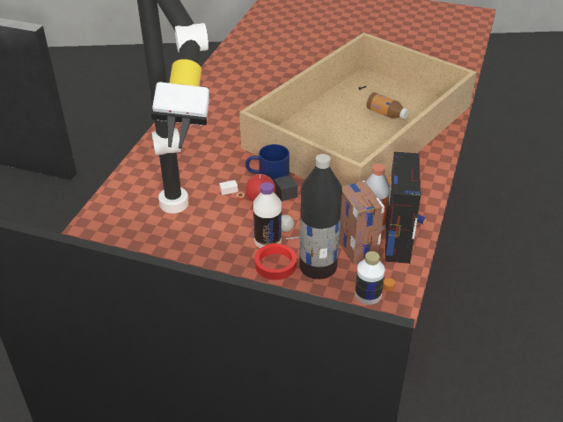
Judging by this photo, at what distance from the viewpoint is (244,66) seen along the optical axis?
7.941 ft

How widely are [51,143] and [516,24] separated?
8.858 feet

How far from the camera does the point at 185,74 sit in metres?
1.45

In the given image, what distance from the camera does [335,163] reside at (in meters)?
1.85

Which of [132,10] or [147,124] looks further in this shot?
[132,10]

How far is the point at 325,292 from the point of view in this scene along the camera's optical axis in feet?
5.39

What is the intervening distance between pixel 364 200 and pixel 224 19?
2.70 meters

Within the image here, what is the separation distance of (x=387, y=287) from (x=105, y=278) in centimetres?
62.6

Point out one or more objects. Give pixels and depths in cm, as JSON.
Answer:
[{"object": "mug", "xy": [271, 161], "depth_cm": 197.5}, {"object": "bottle", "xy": [320, 221], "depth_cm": 156.0}]

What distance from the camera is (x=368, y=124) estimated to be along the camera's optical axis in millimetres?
2152

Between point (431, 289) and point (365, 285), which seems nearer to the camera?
point (365, 285)

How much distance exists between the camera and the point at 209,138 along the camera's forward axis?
2.10 metres

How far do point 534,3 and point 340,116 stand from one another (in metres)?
2.48

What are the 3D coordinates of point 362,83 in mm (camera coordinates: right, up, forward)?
(259, 408, 2332)

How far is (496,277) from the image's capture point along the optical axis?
2.73 metres

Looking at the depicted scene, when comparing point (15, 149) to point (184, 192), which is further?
point (15, 149)

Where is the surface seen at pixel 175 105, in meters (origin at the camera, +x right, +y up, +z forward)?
(-0.206, 0.205, 1.424)

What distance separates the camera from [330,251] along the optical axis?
64.05 inches
